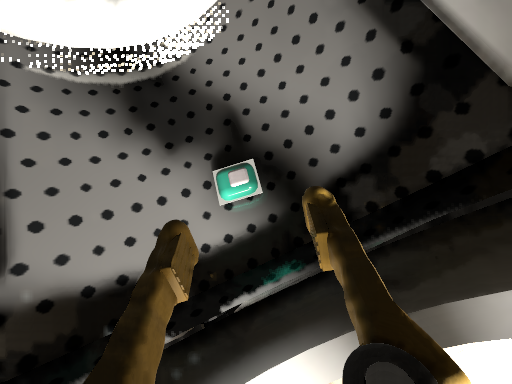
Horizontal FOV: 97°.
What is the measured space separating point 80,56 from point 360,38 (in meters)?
0.33

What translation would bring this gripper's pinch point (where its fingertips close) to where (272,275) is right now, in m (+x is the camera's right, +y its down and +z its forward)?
(0.019, 0.051, 0.057)

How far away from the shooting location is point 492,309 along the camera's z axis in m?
0.11

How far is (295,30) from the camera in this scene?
0.24 metres

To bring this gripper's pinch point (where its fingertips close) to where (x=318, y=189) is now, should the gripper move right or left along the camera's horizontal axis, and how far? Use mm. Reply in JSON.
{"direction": "right", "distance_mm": 38}

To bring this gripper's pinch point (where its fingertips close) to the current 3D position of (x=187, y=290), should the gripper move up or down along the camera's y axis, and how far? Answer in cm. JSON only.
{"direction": "down", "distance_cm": 2.7}

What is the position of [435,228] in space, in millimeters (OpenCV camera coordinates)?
(116, 24, 146)

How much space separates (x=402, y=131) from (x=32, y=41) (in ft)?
1.33

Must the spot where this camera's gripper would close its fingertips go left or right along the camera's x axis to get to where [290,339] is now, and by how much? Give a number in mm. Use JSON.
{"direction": "right", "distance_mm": 28}

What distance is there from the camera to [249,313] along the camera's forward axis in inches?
6.77

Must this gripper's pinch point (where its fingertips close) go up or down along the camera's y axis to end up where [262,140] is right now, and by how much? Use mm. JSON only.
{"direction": "up", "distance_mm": 77}

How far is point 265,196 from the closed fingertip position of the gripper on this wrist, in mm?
101

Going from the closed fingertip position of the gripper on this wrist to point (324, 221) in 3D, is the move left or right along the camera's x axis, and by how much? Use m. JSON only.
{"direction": "right", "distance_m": 0.035}

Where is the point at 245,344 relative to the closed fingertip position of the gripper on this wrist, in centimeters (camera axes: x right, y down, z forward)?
(-0.2, 8.3, 1.8)

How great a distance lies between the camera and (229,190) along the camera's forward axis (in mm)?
213

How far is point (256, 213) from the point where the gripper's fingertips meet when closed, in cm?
9.7

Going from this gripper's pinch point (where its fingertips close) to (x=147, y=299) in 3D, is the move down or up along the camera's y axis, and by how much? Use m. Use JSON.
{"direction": "down", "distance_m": 0.022}

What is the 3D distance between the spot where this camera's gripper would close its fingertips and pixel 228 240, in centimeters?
9.7

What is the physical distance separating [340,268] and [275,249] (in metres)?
0.14

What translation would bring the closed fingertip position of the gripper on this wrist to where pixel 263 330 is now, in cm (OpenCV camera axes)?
(1.0, 7.6, 2.2)
